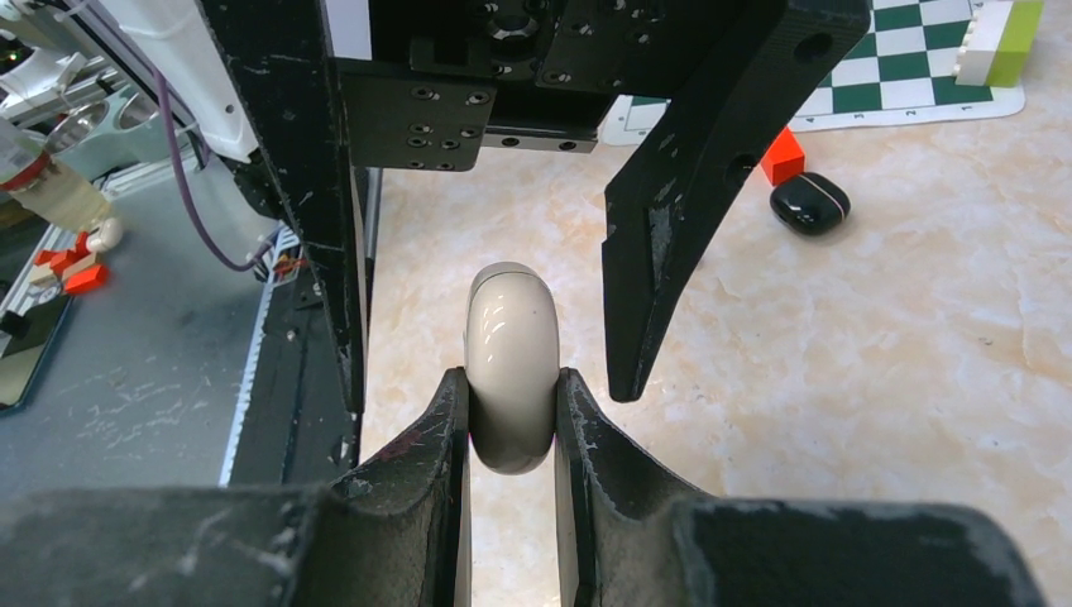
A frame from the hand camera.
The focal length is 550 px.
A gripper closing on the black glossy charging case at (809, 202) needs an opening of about 5.1 cm.
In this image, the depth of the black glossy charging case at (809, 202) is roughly 40.4 cm.
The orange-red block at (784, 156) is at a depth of 43.1 cm.
